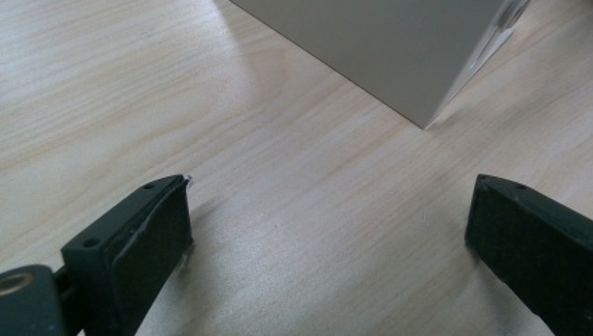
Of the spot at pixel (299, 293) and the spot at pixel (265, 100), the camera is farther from the spot at pixel (265, 100).
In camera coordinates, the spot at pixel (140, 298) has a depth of 6.4 cm.
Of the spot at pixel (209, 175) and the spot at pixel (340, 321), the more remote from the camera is the spot at pixel (209, 175).
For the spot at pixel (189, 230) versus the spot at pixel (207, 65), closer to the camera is the spot at pixel (189, 230).
